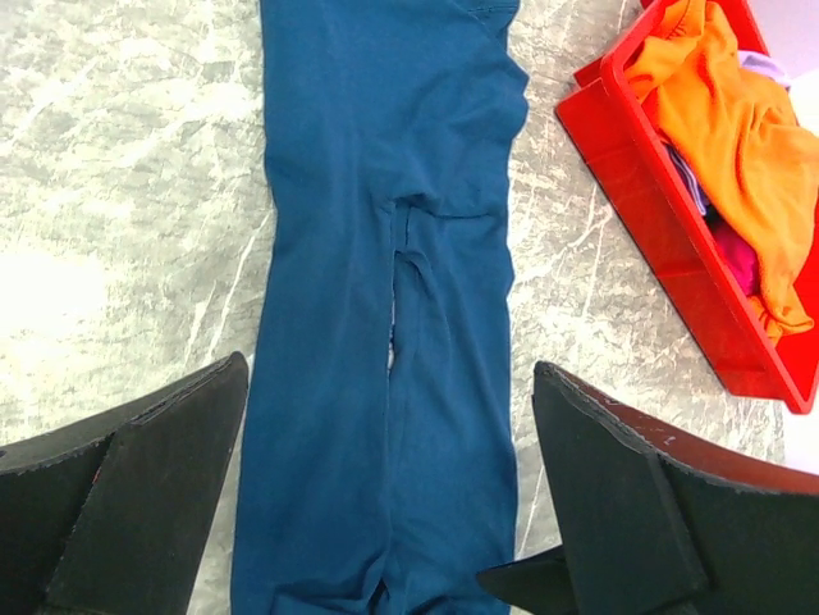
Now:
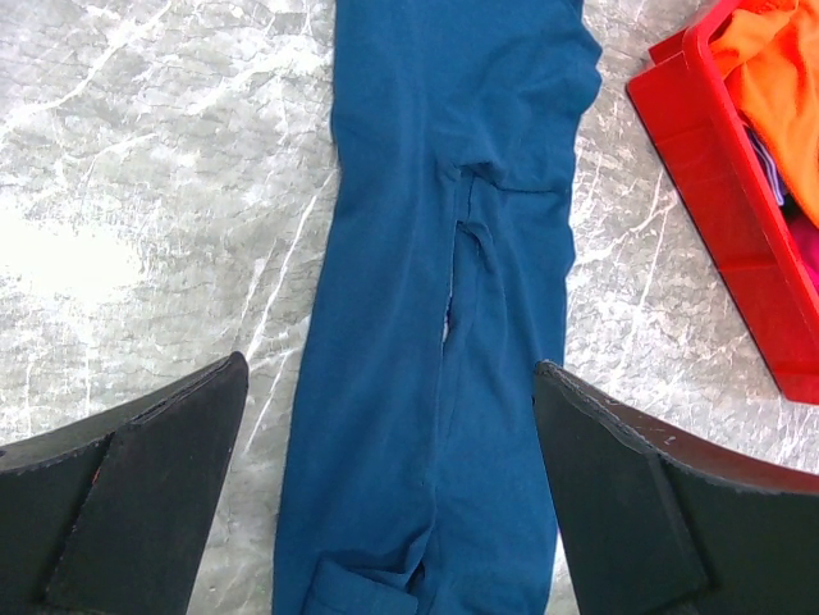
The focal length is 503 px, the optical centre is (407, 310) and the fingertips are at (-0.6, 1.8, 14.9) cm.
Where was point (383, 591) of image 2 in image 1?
out of view
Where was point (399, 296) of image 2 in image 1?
[342, 328]
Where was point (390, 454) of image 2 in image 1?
[342, 482]
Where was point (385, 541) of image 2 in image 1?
[342, 568]
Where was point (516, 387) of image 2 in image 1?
[464, 406]
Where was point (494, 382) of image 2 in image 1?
[442, 403]
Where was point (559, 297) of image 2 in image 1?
[502, 316]
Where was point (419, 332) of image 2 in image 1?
[363, 361]
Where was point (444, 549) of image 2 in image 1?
[404, 569]
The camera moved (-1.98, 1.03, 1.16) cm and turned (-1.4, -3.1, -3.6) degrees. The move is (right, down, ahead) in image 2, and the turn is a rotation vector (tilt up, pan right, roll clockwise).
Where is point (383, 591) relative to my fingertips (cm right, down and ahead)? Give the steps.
In image 1: out of view, so can't triangulate
Estimated depth: about 27.1 cm
Right of the camera: about -1.3 cm
Down from the camera: about 15.3 cm
Offset = (right, down, depth) - fingertips = (-1.3, 15.3, 27.1) - (-0.6, 1.8, 14.9) = (-0.7, 13.5, 12.2) cm
Would the fingertips close on that exact spot? no
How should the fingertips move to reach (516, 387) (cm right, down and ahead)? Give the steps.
In image 1: (464, 406)
Lens distortion: small
With the camera's turn undone = (464, 406) rotated by (1.4, 3.1, 3.6) degrees = (486, 398)
Disparity in x = 486 - 516 = -30 px
Pixels from centre = 486 - 407 = 79 px
Depth = (focal length * move right - pixels from centre * move ahead) / disparity = (503 * (-1.98) - 79 * 1.16) / (-30) = (-995.94 - 91.64) / (-30) = -1087.58 / (-30) = 36.3 cm
Right of the camera = (x - centre x) * depth / focal length = (516 - 407) * 36.3 / 503 = 7.9 cm
Down from the camera = (y - centre y) * depth / focal length = (387 - 310) * 36.3 / 503 = 5.6 cm
Offset = (right, down, depth) - fingertips = (7.9, 5.6, 36.3) - (-0.6, 1.8, 14.9) = (8.5, 3.8, 21.4) cm
Would the fingertips close on that exact spot? no
